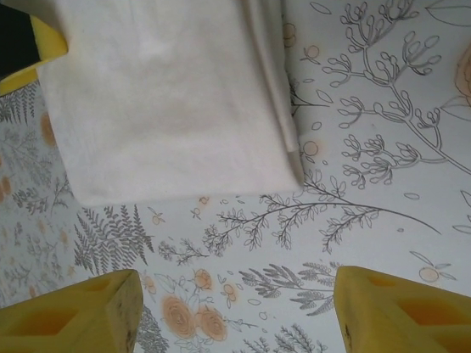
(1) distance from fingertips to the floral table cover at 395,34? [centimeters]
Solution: 14.0cm
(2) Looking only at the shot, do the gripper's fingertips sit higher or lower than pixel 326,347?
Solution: higher
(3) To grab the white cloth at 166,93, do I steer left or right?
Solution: left
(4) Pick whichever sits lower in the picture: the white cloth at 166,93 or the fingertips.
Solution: the fingertips
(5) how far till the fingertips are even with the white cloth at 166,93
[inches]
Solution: 6.0in
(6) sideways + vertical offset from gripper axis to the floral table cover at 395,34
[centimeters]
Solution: 7.8cm right and 5.8cm up
